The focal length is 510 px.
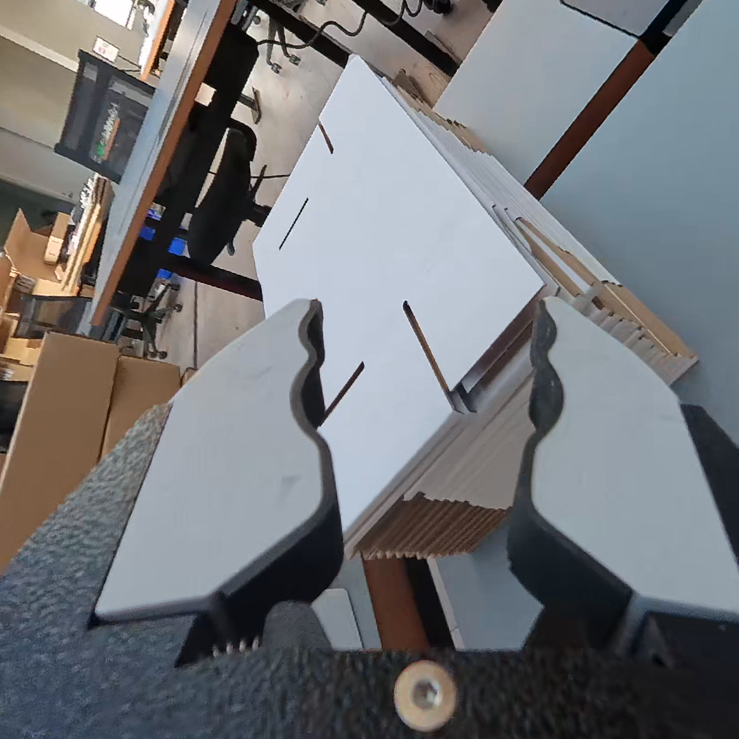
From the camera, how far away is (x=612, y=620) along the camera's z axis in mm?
63

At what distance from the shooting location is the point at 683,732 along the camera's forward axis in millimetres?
45

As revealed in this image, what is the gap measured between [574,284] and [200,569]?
0.441 feet

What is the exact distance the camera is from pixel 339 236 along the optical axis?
0.879ft

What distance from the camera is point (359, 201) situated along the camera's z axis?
0.259 meters

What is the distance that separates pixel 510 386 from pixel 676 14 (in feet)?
0.774

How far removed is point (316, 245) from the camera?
29.2cm

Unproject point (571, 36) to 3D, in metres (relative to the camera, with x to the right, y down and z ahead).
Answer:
(0.126, -0.207, 0.295)

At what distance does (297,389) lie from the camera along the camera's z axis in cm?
9.6

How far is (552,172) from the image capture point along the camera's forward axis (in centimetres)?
29.5

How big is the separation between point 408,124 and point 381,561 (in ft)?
0.794

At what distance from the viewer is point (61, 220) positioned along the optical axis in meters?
4.587

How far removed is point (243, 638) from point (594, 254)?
0.238 m

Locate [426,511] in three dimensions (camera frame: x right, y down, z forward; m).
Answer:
(0.026, 0.060, 0.223)

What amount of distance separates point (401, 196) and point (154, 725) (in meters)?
0.207

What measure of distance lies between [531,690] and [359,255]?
21.5 centimetres

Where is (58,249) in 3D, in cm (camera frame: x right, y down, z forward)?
(-249.4, -100.2, 448.3)

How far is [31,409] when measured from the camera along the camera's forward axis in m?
0.328
